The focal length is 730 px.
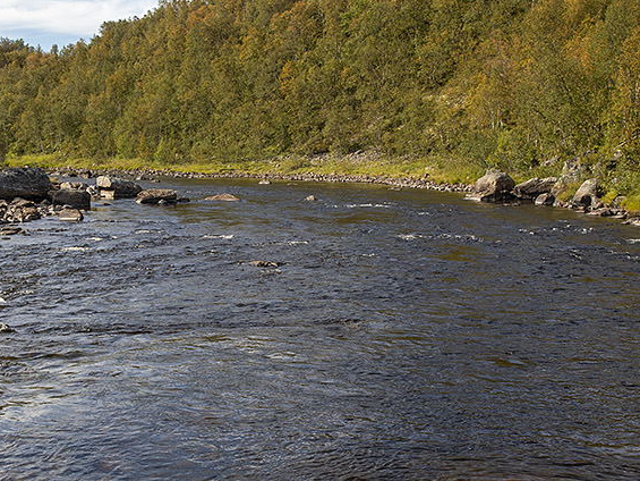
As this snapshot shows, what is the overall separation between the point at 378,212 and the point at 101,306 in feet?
118

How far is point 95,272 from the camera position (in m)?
32.7

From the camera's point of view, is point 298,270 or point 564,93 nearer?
point 298,270

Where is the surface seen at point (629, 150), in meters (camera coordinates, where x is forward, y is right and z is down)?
(72.44, 27.58, -7.92)

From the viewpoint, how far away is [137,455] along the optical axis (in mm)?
13531

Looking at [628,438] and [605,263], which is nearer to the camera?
[628,438]

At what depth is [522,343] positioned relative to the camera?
73.6ft

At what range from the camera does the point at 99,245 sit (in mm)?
41124

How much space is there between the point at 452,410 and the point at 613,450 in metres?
3.30

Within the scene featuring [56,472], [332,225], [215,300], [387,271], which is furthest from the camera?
[332,225]

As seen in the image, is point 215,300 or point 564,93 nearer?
point 215,300

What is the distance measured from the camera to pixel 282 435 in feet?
48.6

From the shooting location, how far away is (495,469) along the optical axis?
1355cm

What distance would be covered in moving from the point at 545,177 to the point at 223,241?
4661 centimetres

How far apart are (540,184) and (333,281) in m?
48.0

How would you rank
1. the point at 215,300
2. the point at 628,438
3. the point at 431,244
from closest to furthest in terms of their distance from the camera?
1. the point at 628,438
2. the point at 215,300
3. the point at 431,244

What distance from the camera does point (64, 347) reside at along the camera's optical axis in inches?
812

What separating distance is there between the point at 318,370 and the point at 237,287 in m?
11.1

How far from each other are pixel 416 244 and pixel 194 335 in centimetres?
2199

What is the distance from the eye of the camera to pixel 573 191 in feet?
229

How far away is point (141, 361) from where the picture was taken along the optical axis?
19.6m

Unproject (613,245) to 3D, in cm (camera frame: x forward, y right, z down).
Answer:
(4257, 1556, 44)

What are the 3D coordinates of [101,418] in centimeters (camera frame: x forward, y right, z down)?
(1527, -478, 387)
